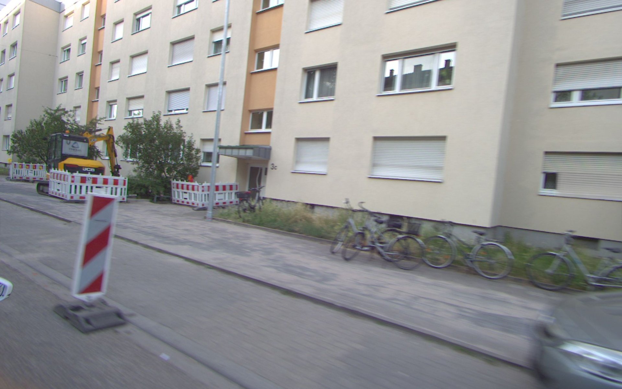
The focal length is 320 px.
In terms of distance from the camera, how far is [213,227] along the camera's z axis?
31.8ft

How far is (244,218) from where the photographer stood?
10.6 metres

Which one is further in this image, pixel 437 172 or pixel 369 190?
pixel 369 190

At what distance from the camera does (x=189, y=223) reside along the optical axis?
10066 millimetres

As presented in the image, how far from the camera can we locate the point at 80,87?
90.7 ft

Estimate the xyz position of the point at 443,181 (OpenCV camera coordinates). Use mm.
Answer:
(4036, -655, 9820)

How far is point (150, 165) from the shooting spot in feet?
49.0

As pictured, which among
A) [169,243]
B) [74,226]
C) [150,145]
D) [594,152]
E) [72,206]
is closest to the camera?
[169,243]

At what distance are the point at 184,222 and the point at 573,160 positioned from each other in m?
12.5

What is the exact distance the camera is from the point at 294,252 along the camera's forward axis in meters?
7.32

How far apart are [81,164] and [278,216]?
360 inches

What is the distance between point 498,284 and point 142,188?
14315mm

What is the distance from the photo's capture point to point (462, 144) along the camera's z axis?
9560 mm

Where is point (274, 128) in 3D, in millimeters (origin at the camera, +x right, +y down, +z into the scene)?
(-1659, -3134, 13870)

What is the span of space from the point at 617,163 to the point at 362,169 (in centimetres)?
758

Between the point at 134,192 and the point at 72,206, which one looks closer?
the point at 72,206

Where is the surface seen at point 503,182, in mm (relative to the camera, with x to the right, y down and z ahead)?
(6494, -665, 10863)

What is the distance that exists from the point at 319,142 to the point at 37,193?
520 inches

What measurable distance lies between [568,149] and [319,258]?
29.6 feet

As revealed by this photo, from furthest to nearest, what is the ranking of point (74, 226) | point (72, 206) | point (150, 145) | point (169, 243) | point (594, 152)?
point (150, 145), point (72, 206), point (594, 152), point (74, 226), point (169, 243)

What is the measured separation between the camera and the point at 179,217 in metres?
11.6

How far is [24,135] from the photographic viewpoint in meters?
29.0

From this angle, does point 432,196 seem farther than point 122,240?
Yes
